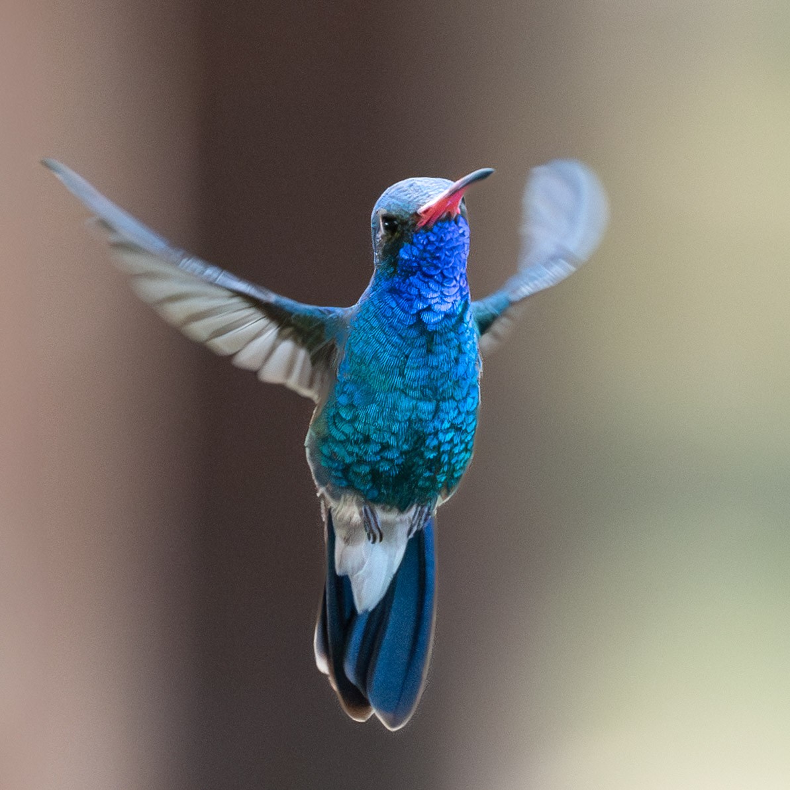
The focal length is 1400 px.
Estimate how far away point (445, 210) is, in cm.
19.0
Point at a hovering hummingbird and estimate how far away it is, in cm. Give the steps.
Pixel: (375, 392)
Opposite edges: (363, 720), (390, 187)
Apparent span = sqrt((390 - 363)**2 + (720 - 187)**2) = 534 px
Real span ~ 8.2 cm
Distance = focal length * real span / apparent span = 1400 * 8.2 / 534 = 21.5 cm
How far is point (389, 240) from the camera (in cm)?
19.9
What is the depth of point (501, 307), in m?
0.23
